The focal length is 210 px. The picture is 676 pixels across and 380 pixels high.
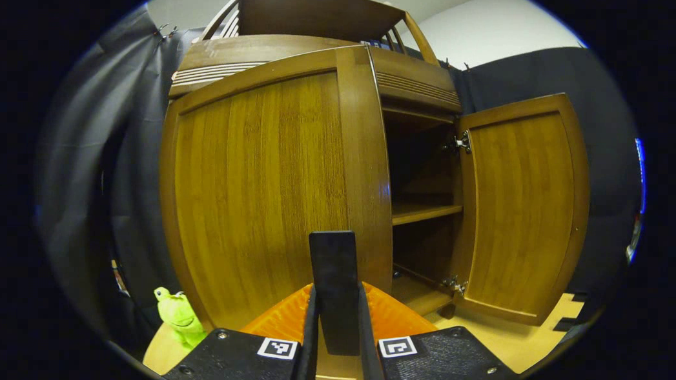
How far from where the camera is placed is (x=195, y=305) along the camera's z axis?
0.588ft

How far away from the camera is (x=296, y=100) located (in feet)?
0.502

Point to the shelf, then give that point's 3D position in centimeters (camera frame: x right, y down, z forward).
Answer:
(425, 213), at (16.1, 4.8, 35.5)

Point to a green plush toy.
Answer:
[178,315]

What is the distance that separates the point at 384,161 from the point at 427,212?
9.96 inches

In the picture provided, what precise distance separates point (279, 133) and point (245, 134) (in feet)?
0.105

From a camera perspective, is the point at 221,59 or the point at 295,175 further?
the point at 221,59

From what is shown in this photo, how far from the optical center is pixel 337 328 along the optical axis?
10.8 centimetres

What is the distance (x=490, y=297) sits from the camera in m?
0.291

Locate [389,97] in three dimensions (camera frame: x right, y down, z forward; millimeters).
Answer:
(83, -170, 297)

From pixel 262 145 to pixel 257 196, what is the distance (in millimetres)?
46

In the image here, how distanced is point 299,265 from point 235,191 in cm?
8.3

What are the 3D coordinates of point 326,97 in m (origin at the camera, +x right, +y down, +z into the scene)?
(-0.009, -0.086, 0.154)

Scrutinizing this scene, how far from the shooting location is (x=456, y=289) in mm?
377

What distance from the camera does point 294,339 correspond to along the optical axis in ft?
0.215

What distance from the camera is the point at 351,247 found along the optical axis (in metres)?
0.112

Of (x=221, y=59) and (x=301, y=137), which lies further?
(x=221, y=59)

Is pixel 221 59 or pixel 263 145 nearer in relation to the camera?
pixel 263 145

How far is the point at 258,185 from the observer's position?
0.151 metres
